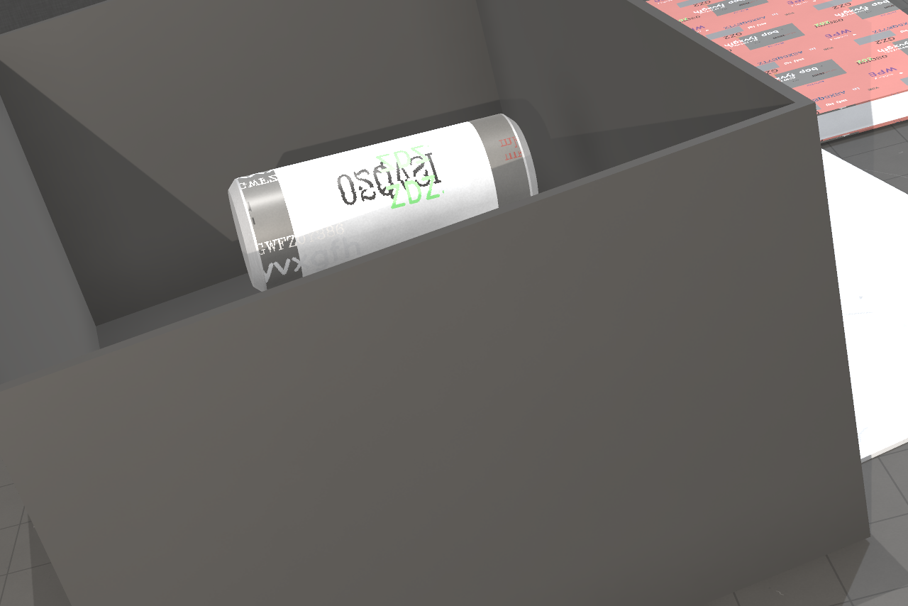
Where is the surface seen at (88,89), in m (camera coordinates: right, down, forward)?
(-0.187, -0.109, 0.762)

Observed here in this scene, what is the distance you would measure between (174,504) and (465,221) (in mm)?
121

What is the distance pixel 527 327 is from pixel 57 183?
15.91 inches

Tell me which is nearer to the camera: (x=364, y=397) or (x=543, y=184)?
(x=364, y=397)

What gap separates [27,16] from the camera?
4.176 meters

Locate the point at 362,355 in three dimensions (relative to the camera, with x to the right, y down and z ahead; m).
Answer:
(-0.027, 0.015, 0.440)

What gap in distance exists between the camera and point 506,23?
29.78 inches

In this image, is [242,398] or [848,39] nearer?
[242,398]

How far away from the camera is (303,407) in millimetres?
442

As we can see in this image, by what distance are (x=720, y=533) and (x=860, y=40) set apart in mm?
455

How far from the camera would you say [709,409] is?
486 millimetres

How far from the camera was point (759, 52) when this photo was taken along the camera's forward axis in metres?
0.891

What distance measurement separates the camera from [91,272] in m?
0.804

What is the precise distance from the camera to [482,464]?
0.469 meters

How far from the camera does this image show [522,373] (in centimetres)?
45.9

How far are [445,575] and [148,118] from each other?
0.381 meters

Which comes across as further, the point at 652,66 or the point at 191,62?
the point at 191,62
